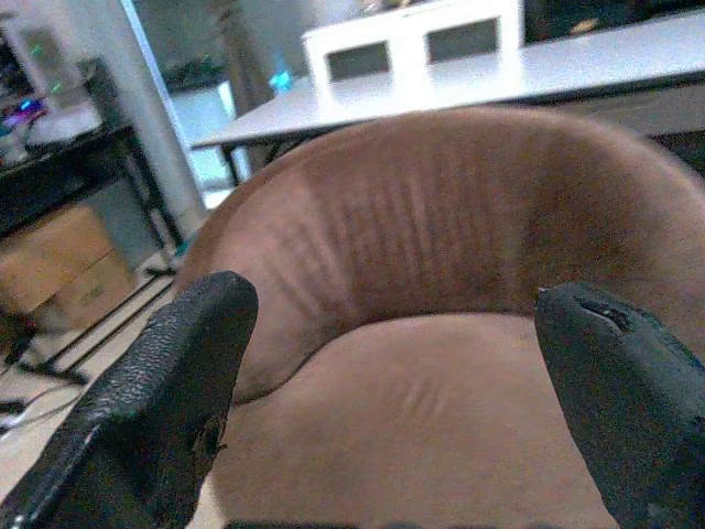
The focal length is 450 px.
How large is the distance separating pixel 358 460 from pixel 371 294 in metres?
0.341

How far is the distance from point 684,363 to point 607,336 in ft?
0.038

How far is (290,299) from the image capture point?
819 mm

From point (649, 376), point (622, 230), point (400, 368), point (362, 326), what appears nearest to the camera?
point (649, 376)

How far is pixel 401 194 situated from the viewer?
0.841 metres

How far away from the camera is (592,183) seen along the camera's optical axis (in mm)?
697

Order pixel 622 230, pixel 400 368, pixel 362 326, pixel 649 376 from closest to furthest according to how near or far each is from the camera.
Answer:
pixel 649 376 → pixel 622 230 → pixel 400 368 → pixel 362 326

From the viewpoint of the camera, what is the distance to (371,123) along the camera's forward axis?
904 mm

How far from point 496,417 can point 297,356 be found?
1.216 ft

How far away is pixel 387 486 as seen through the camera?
0.581 m

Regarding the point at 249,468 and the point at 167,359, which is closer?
the point at 167,359

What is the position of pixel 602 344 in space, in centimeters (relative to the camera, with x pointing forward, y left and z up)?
(7.6, -4.1, -1.4)

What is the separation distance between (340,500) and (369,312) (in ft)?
1.277

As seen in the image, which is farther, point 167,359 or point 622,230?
point 622,230

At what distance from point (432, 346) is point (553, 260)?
0.253 metres

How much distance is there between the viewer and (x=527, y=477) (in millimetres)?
559

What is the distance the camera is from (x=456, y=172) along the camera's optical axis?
816mm

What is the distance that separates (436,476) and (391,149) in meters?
0.566

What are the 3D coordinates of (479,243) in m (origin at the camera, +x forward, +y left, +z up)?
(0.815, -0.221, 0.039)

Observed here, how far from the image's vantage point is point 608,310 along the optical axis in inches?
3.17

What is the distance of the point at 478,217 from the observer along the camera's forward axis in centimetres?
80.8

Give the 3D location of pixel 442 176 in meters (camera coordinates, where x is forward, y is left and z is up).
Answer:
(0.824, -0.155, 0.161)

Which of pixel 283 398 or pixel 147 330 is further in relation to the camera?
pixel 283 398
